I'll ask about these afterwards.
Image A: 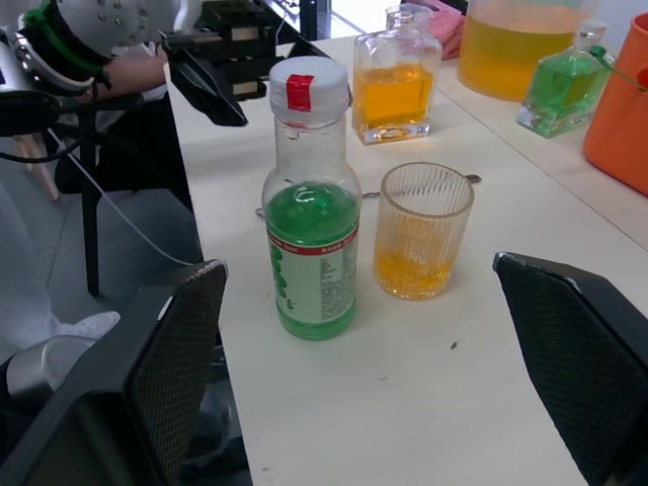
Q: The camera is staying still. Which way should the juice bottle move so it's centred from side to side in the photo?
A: Left.
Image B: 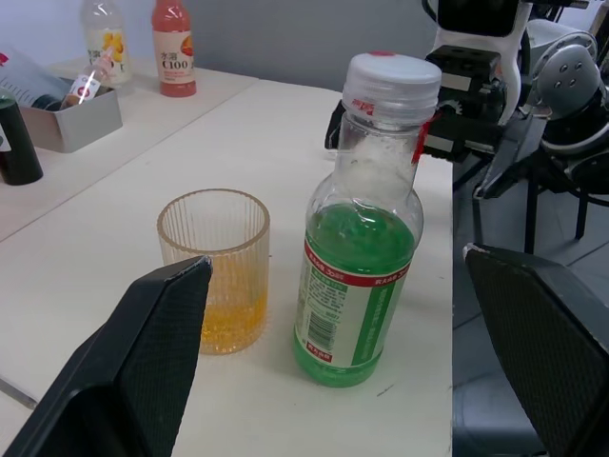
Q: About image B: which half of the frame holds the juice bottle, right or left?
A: Left.
